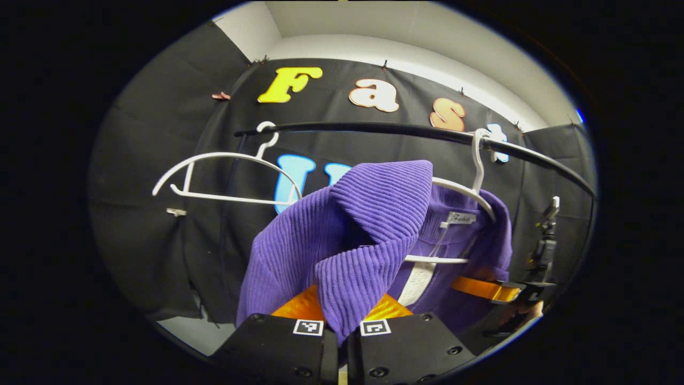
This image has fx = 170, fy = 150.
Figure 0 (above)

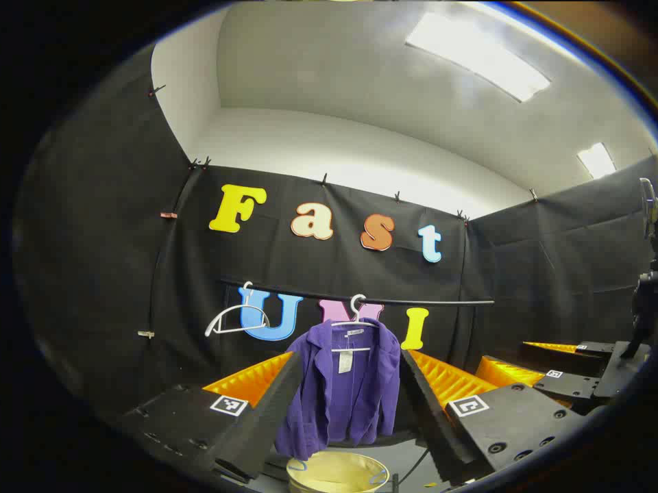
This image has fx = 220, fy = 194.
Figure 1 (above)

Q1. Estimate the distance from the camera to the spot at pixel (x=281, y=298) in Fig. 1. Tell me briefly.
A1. I'd say 107.4 centimeters.

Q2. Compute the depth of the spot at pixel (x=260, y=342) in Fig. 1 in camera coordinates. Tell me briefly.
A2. It's roughly 99.1 centimeters from the lens.

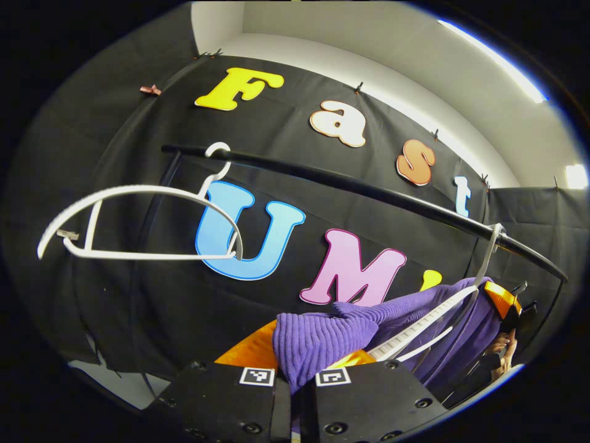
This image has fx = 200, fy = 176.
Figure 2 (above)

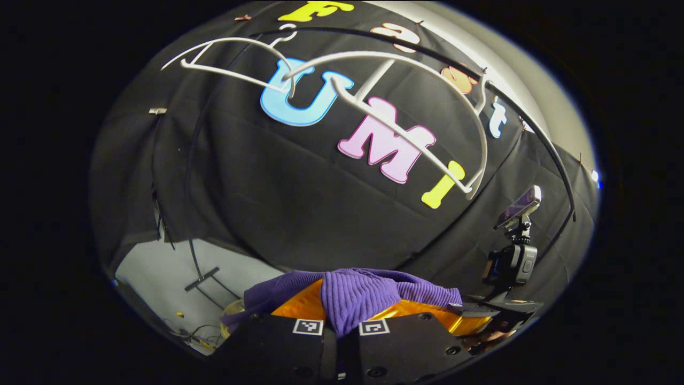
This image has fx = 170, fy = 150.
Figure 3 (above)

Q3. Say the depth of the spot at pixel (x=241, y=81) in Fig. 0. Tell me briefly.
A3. Looks like 70.0 centimeters.

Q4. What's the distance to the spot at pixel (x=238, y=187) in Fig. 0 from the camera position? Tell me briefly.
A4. 69.6 centimeters, roughly.

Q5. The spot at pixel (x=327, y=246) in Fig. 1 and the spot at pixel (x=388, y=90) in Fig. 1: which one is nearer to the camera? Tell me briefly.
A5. The spot at pixel (x=327, y=246) in Fig. 1, I think.

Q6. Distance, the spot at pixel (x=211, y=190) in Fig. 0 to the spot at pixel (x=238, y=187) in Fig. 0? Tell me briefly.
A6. Approximately 18.7 centimeters.

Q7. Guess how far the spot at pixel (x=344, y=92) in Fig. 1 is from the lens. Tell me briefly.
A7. Depth: 165.4 centimeters.

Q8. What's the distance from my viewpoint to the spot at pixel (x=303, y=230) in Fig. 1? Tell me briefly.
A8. Maybe 121.3 centimeters.

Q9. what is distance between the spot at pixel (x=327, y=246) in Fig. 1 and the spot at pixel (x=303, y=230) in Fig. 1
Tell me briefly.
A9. About 17.0 centimeters.

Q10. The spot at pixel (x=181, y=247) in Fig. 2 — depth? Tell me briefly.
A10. I'd say 56.4 centimeters.

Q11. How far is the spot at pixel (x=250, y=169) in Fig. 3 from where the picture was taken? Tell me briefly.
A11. Roughly 63.6 centimeters.

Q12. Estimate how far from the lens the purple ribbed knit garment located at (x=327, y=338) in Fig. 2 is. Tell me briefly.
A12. About 8.5 centimeters from the camera.

